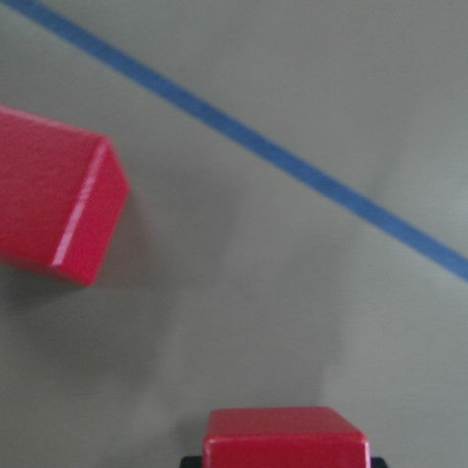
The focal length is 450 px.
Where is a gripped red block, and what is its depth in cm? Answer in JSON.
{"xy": [286, 440], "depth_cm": 14.1}
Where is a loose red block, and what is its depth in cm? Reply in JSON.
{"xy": [28, 186], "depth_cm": 15.6}
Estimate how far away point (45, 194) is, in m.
0.157
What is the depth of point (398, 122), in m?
0.232
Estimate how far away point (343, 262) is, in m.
0.214
